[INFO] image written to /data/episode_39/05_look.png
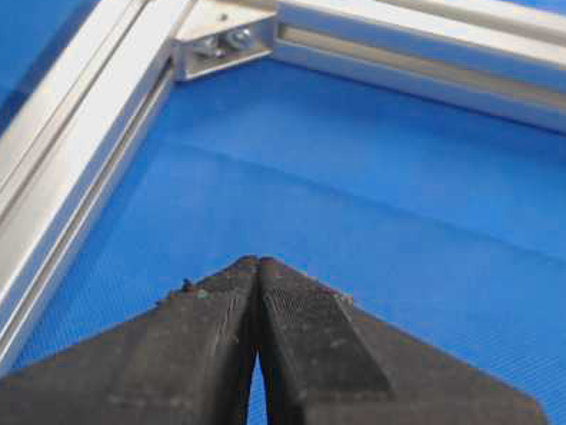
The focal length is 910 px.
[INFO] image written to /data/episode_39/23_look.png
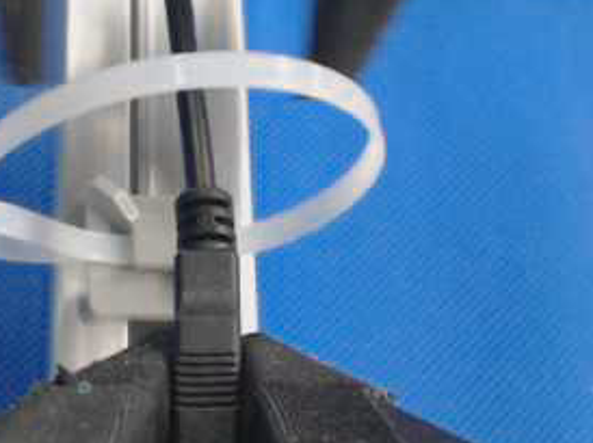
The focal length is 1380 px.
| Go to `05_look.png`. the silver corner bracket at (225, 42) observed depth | 334 millimeters |
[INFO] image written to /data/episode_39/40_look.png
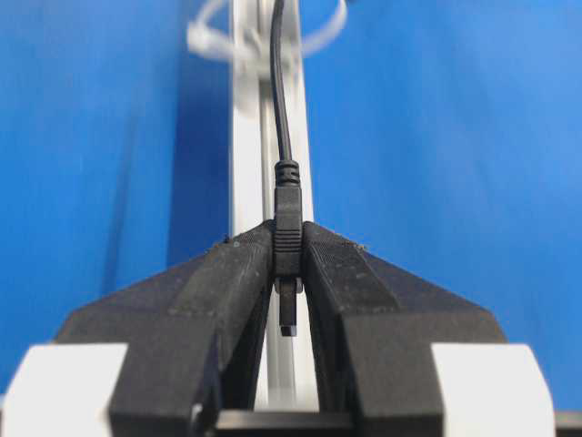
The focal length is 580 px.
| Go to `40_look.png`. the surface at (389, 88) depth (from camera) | 277 millimeters |
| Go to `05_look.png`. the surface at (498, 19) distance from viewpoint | 320 millimeters |
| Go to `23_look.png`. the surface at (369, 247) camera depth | 239 millimeters |
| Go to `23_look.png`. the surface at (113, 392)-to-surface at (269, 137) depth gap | 129 millimeters |
